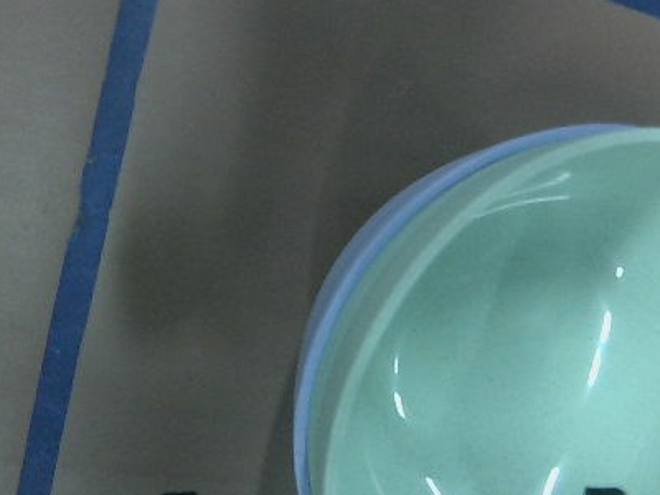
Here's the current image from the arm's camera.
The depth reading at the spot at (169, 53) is 222 millimetres.
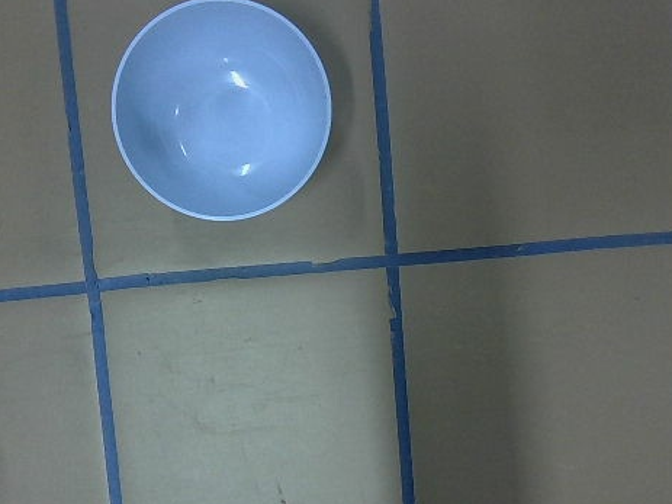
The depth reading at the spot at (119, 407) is 541 millimetres.
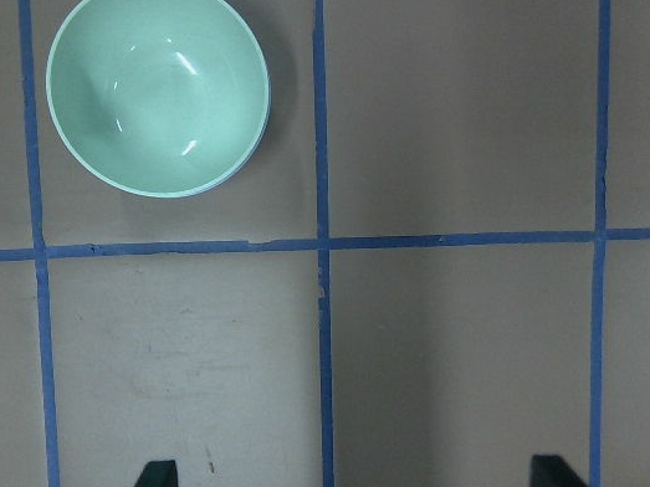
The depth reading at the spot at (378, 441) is 506 millimetres.
